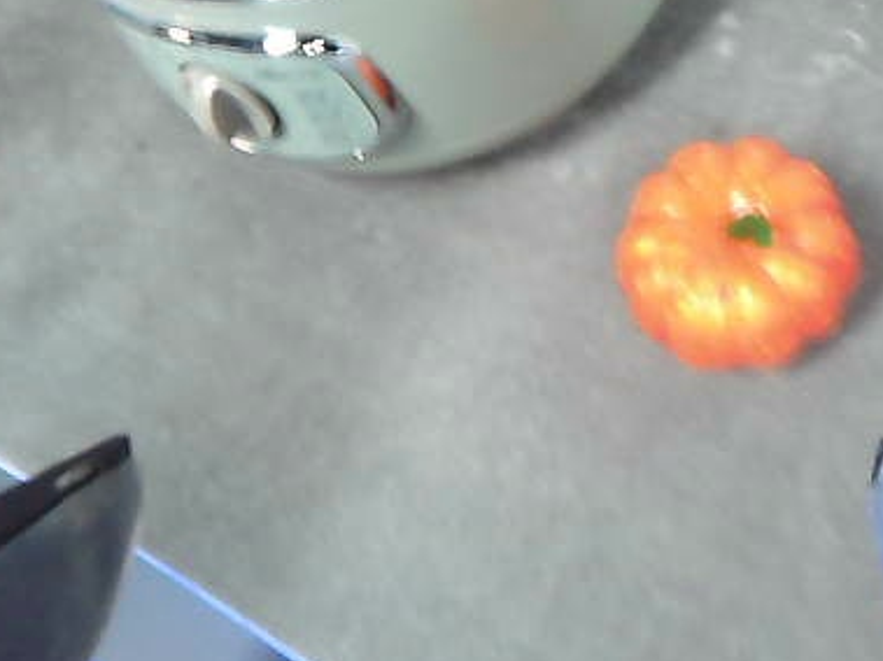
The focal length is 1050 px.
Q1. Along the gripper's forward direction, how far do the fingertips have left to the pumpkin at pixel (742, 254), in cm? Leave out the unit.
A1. 21.2

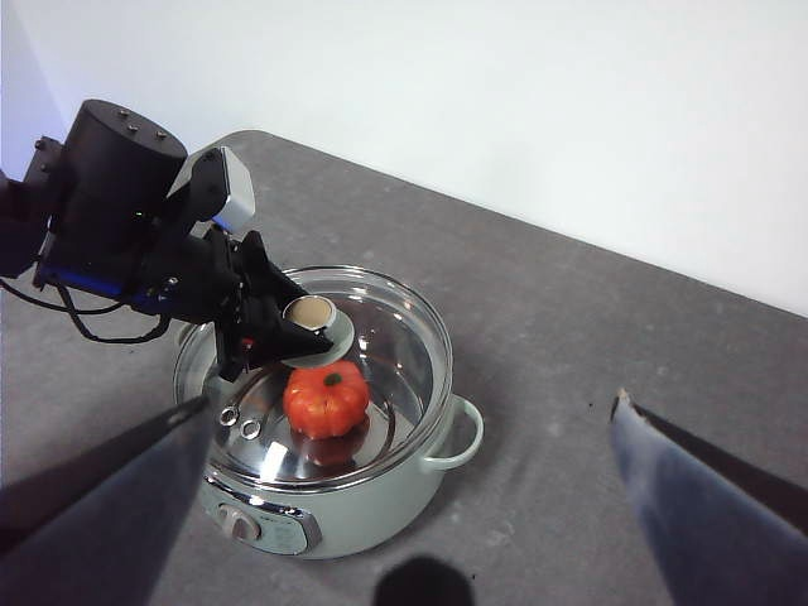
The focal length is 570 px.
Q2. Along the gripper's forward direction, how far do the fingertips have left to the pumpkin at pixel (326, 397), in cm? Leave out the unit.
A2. 34.5

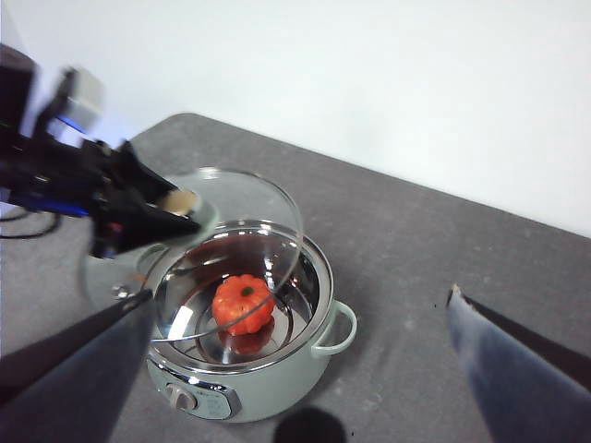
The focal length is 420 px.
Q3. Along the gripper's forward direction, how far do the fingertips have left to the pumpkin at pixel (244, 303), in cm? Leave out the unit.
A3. 34.6

